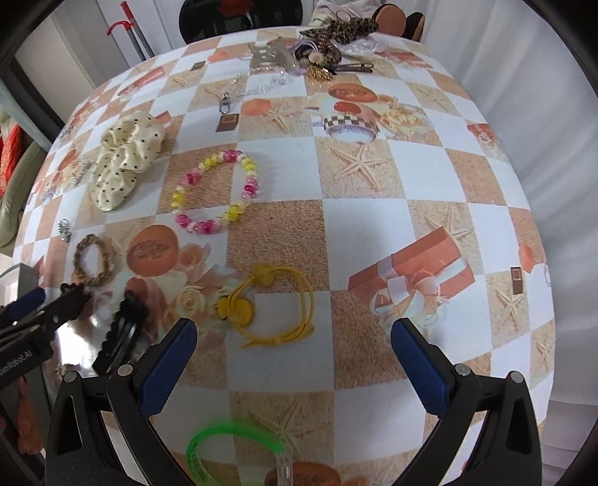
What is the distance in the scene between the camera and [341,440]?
11.3cm

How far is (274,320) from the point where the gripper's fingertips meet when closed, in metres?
0.016

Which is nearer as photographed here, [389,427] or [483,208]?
[389,427]

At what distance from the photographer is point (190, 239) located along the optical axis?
15.6 cm

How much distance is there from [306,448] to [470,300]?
159 millimetres

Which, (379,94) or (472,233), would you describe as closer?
(472,233)

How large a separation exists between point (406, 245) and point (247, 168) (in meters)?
0.129

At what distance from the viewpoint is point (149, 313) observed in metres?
0.141

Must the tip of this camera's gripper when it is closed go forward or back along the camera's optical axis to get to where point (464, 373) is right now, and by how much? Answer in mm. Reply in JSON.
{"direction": "back", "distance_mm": 71}

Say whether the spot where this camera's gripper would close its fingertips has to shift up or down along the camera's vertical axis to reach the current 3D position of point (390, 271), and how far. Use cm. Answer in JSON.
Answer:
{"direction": "up", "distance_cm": 2.6}

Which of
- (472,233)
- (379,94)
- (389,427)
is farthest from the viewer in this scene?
(379,94)

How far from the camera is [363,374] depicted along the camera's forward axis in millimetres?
126

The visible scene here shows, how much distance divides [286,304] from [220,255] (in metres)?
0.056

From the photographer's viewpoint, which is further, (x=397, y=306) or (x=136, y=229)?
(x=136, y=229)

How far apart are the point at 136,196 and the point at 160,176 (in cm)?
2.9

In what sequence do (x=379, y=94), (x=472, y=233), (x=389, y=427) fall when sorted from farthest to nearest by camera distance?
(x=379, y=94) > (x=472, y=233) > (x=389, y=427)

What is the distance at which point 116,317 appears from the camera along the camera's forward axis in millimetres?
134

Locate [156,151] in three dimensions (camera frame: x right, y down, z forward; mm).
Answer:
(-118, -90, 159)

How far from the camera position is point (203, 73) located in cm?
22.5

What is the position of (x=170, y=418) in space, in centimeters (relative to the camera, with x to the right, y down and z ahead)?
(-8.9, 11.8, 11.8)

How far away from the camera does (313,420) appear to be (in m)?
0.119

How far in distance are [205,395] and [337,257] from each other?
129mm

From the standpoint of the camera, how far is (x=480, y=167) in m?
0.170

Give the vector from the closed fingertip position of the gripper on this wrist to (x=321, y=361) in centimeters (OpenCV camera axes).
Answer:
(1.6, 2.8, 0.1)

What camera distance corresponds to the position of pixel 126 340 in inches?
5.06

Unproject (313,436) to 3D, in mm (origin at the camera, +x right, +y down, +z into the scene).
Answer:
(13, 117, 115)

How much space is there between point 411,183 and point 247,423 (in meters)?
0.214
